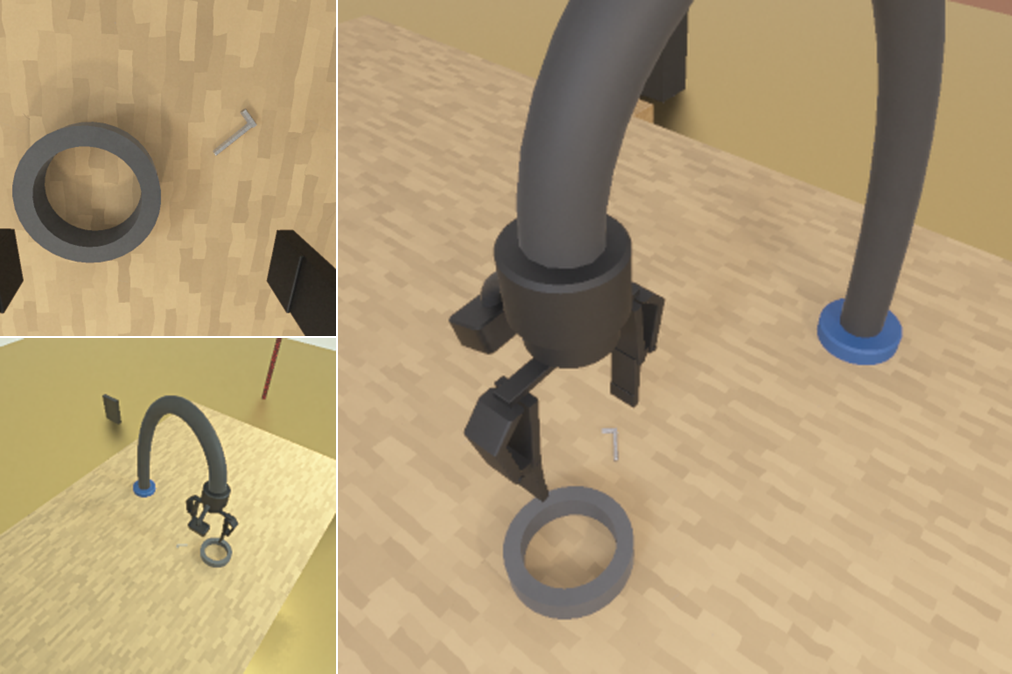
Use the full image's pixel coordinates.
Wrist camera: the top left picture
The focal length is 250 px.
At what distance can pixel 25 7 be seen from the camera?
0.158 m

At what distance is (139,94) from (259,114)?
90 mm

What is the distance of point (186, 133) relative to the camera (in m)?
0.193

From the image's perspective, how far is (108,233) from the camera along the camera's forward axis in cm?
20.1

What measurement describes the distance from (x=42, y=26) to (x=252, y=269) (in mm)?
254

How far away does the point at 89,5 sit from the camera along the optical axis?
0.162m

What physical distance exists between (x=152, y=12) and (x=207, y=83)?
60 millimetres

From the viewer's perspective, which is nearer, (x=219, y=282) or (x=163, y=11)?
(x=163, y=11)

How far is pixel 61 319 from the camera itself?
228mm

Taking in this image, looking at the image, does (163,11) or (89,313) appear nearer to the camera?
(163,11)

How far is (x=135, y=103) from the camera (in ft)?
0.600

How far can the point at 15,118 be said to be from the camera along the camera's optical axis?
176 mm

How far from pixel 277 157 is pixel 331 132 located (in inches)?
1.73

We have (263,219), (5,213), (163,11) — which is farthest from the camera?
(263,219)

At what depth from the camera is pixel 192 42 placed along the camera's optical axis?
0.578 ft

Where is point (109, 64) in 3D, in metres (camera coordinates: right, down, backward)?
(-0.041, -0.072, -0.173)

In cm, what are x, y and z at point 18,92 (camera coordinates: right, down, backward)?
(-10.6, -5.4, -17.1)
